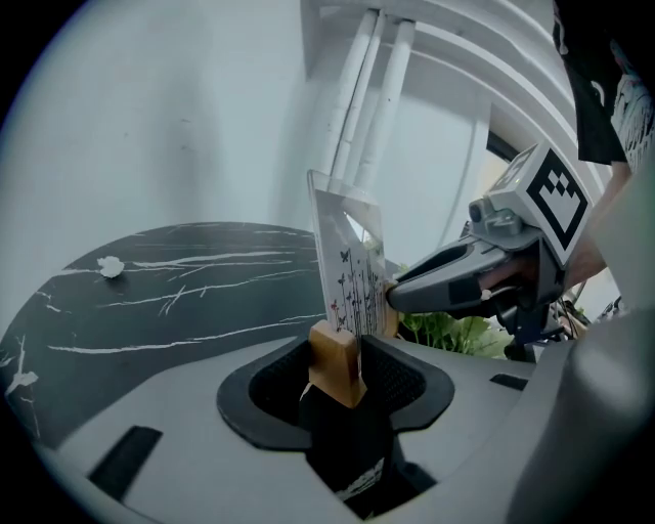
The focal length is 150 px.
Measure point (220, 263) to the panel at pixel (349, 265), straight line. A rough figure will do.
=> 23 centimeters
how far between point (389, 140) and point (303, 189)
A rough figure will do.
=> 54 centimeters
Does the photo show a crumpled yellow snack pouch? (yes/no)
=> no
